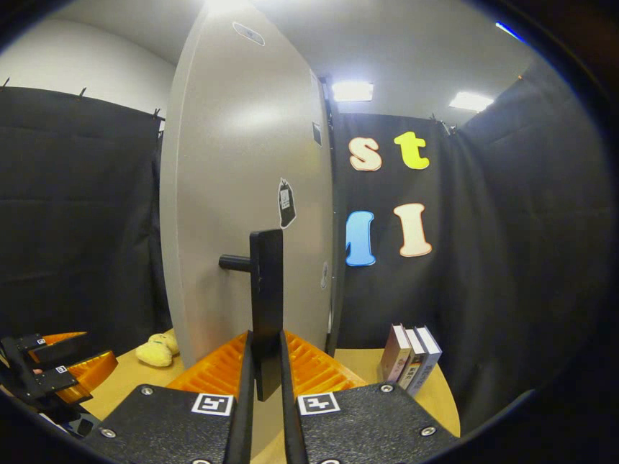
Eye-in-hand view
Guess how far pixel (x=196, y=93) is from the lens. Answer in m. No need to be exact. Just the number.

0.10

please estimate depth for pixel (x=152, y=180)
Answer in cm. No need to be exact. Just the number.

101

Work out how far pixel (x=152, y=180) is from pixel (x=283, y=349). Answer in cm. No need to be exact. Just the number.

128

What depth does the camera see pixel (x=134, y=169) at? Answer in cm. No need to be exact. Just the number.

99

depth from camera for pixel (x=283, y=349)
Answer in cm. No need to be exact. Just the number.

12

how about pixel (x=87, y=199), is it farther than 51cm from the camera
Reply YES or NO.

YES

